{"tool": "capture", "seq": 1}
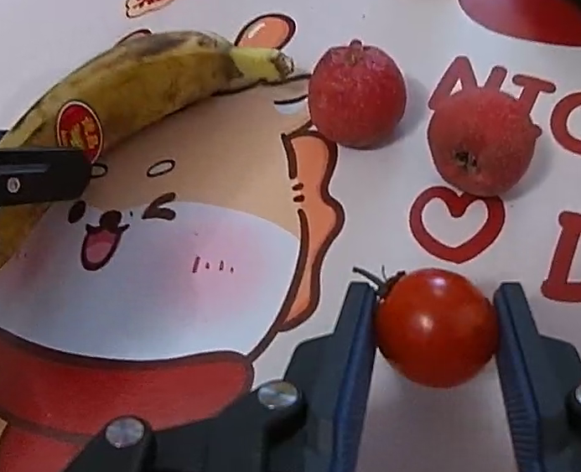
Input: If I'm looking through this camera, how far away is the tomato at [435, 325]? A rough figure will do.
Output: In this image, the depth of the tomato at [435, 325] is roughly 10 centimetres.
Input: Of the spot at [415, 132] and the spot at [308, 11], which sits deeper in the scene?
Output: Between the spot at [415, 132] and the spot at [308, 11], the object deeper in the scene is the spot at [308, 11].
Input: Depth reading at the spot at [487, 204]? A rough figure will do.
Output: Looking through the camera, the spot at [487, 204] is about 16 centimetres away.
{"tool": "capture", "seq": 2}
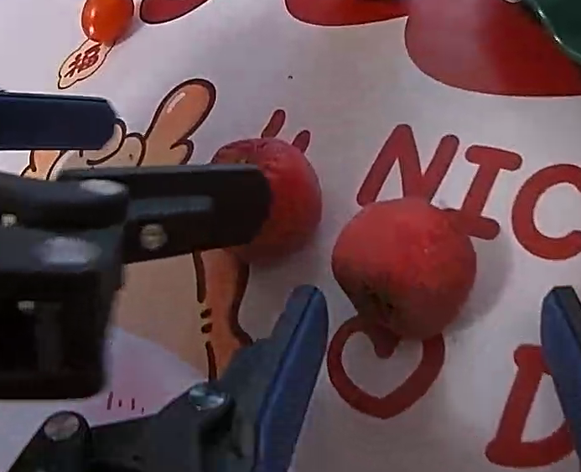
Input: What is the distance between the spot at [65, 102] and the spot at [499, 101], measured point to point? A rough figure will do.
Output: distance from the spot at [65, 102] to the spot at [499, 101] is roughly 15 centimetres
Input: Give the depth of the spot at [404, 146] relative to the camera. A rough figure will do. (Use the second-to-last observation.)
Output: The scene depth at the spot at [404, 146] is 17 centimetres.
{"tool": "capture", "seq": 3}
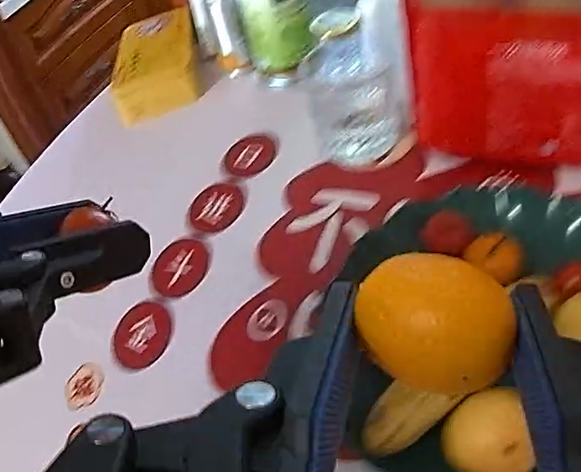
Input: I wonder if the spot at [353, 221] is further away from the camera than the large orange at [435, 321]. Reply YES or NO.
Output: YES
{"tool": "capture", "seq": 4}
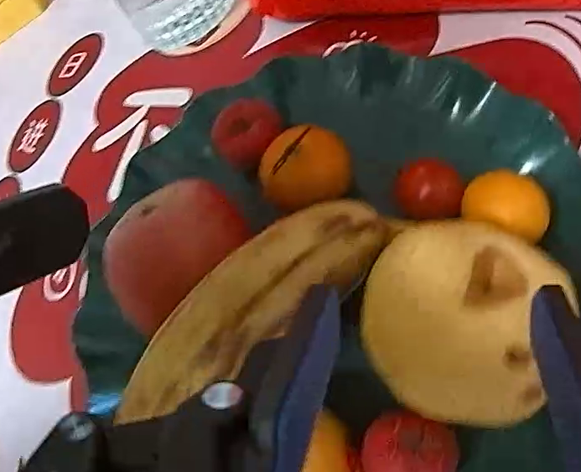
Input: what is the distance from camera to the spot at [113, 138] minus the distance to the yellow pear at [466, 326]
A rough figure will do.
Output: The additional distance from the camera to the spot at [113, 138], beyond the yellow pear at [466, 326], is 18 centimetres.
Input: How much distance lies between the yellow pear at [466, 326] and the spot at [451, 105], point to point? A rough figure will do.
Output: In the real scene, the yellow pear at [466, 326] and the spot at [451, 105] are separated by 12 centimetres, point to point.
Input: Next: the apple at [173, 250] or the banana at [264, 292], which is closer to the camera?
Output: Of the apple at [173, 250] and the banana at [264, 292], the shallower in depth is the banana.
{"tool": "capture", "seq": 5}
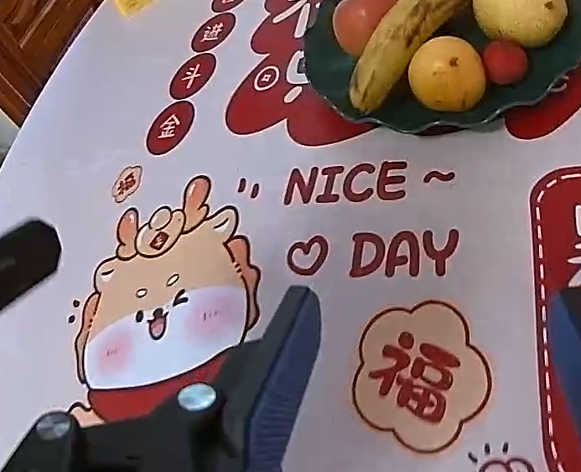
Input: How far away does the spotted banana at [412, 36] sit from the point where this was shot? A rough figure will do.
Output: Looking through the camera, the spotted banana at [412, 36] is about 33 centimetres away.
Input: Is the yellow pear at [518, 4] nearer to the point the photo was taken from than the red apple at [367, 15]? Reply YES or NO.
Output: YES
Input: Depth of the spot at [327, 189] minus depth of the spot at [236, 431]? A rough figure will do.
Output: Relative to the spot at [236, 431], the spot at [327, 189] is further back by 28 centimetres.
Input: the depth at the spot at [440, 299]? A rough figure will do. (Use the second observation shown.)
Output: The range from the camera to the spot at [440, 299] is 11 centimetres.
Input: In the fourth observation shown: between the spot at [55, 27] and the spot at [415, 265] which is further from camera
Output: Depth comparison of the spot at [55, 27] and the spot at [415, 265]: the farther is the spot at [55, 27].
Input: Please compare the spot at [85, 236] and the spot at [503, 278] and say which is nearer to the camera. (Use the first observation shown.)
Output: Of the spot at [85, 236] and the spot at [503, 278], nearest the camera position is the spot at [503, 278].
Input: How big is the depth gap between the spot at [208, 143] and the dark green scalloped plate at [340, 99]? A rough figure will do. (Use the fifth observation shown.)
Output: Relative to the camera, the spot at [208, 143] is deeper than the dark green scalloped plate at [340, 99] by 7 centimetres.
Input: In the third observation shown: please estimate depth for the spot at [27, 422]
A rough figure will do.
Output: The spot at [27, 422] is at a depth of 37 centimetres.
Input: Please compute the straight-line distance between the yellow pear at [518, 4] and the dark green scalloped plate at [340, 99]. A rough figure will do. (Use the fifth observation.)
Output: The yellow pear at [518, 4] and the dark green scalloped plate at [340, 99] sit about 15 centimetres from each other.
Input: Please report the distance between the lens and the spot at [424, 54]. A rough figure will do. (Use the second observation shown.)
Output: Measured from the camera, the spot at [424, 54] is 17 centimetres away.
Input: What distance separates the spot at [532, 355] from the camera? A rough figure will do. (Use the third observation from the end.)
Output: The spot at [532, 355] lies at roughly 9 centimetres from the camera.
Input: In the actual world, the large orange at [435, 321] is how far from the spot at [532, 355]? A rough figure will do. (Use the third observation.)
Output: Straight-line distance, the large orange at [435, 321] to the spot at [532, 355]: 2 centimetres.
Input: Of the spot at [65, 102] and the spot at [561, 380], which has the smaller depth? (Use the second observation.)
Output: Between the spot at [561, 380] and the spot at [65, 102], the nearer to the camera turns out to be the spot at [561, 380].
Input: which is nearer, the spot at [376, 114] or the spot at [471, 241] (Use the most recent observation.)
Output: Of the spot at [376, 114] and the spot at [471, 241], the shallower in depth is the spot at [471, 241].
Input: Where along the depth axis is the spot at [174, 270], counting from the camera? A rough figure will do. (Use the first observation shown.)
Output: Looking through the camera, the spot at [174, 270] is about 17 centimetres away.
